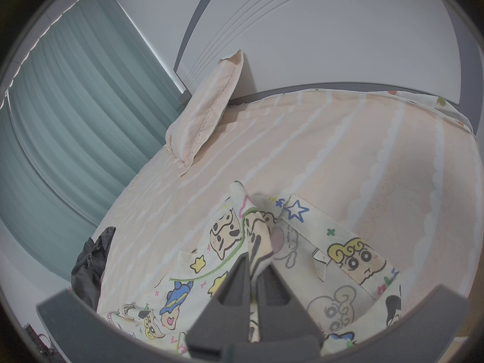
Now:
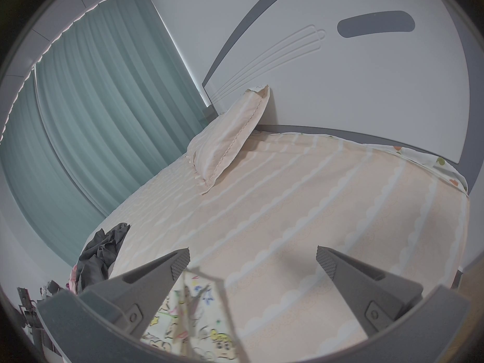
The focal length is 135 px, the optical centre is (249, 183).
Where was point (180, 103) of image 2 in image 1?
[154, 94]
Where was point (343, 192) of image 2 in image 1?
[343, 140]
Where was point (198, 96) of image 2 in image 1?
[172, 83]
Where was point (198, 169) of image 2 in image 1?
[175, 152]
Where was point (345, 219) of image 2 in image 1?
[354, 167]
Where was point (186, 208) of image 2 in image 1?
[165, 194]
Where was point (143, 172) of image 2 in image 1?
[126, 173]
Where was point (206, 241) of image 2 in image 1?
[186, 225]
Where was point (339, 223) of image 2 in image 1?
[348, 172]
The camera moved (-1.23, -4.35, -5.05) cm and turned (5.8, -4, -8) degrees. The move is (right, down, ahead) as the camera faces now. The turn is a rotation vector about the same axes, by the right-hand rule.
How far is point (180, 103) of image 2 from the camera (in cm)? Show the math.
Match in image 1: (154, 94)
Lens distortion: too large to triangulate
Estimated depth ≈ 124.0 cm
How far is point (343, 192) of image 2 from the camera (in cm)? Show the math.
Match in image 1: (343, 140)
Lens distortion: too large to triangulate
Estimated depth ≈ 21.7 cm
